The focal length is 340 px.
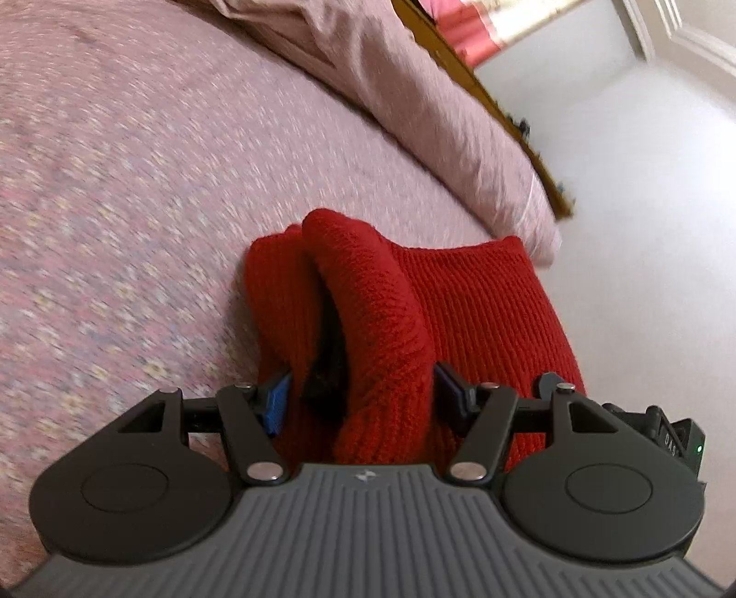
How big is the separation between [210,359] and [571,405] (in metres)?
0.171

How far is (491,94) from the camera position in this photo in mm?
2426

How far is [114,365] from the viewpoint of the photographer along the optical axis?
0.128 m

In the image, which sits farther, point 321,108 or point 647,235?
point 647,235

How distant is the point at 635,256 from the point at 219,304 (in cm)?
215.3

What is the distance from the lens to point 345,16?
16.04 inches

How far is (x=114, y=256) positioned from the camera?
150 mm

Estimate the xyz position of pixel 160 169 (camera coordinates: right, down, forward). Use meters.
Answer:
(-0.146, -0.084, 0.200)

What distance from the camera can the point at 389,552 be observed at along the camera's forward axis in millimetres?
40

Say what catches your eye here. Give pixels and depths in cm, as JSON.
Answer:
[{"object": "bed", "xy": [115, 183], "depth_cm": 16.5}, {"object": "red knit garment", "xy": [381, 322], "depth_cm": 13.0}]

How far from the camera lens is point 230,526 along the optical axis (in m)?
0.043

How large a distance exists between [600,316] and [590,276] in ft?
0.868

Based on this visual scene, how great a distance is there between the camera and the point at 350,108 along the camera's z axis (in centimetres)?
54.0

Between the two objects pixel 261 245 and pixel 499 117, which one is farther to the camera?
pixel 499 117

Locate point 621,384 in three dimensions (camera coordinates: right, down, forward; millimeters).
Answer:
(1305, 492, 1371)

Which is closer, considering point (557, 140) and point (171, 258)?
point (171, 258)

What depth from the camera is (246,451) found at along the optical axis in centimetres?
6.5

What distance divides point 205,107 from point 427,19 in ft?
7.772
